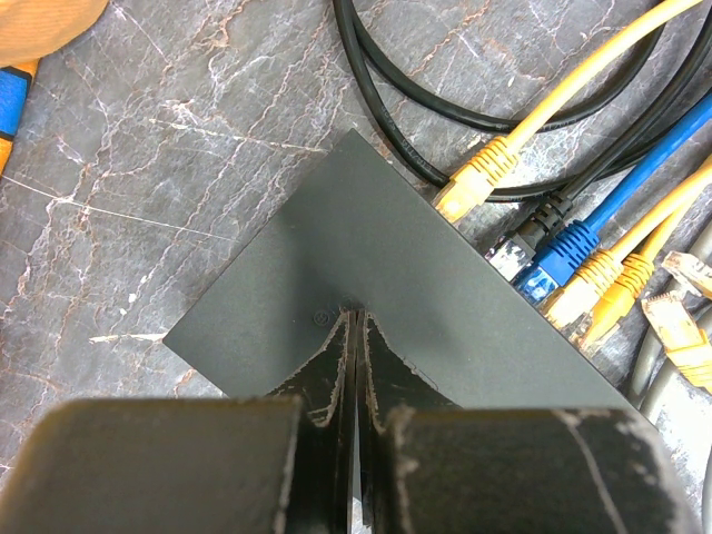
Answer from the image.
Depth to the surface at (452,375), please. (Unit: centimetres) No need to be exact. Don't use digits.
Sixteen centimetres.
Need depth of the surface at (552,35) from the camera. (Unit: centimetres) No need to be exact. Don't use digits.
Fifteen centimetres.
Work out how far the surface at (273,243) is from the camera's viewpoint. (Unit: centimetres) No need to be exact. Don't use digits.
Fifteen centimetres.
